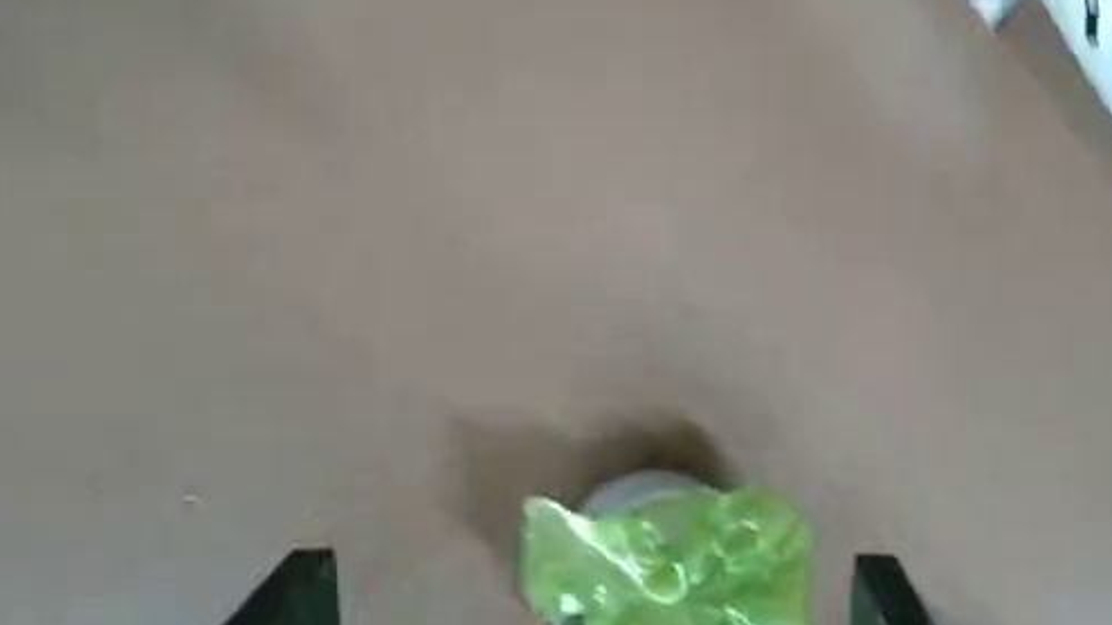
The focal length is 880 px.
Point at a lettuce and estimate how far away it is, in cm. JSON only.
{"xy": [666, 596], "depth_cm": 41.0}
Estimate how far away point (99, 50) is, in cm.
33.9
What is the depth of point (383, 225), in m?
0.390
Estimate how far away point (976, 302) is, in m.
0.506
